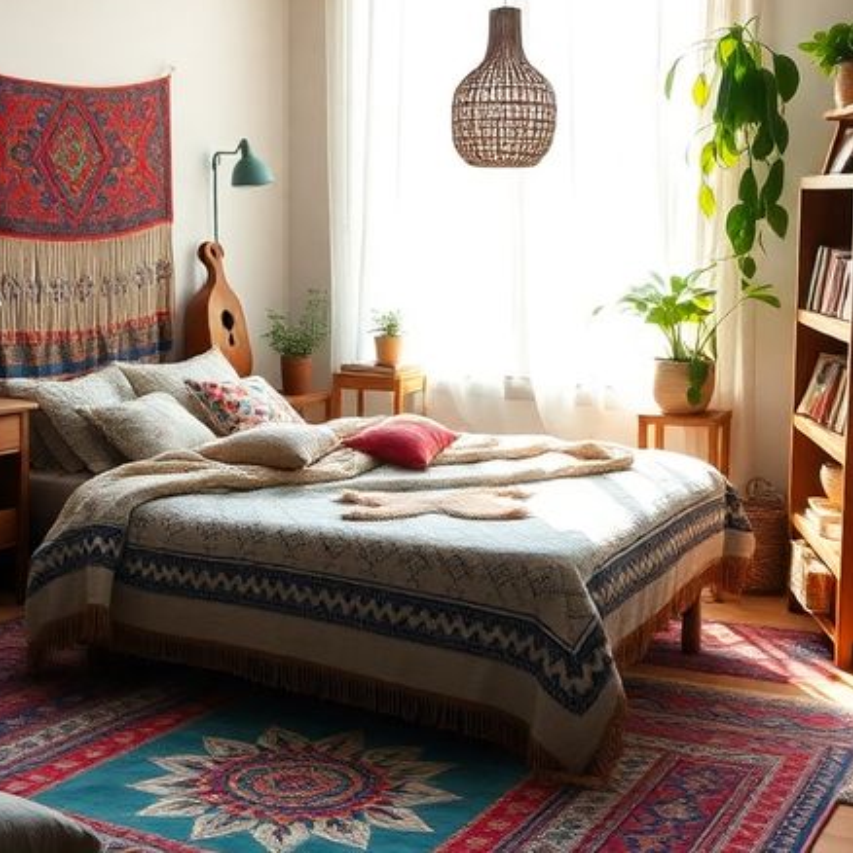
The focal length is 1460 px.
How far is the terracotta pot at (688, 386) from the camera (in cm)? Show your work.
Endpoints: (651, 386), (716, 386)
Physical size ≈ 24.9 cm
Size in pixels = 716 − 651 = 65 px
Depth = focal length × physical size / size in pixels = 1460 × 24.9 / 65 = 559.3 cm
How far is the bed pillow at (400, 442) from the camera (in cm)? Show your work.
Endpoints: (342, 442), (457, 436)
Physical size ≈ 38.7 cm
Size in pixels = √((457 − 342)² + (442 − 436)²) = 115 px
Depth = focal length × physical size / size in pixels = 1460 × 38.7 / 115 = 491.3 cm
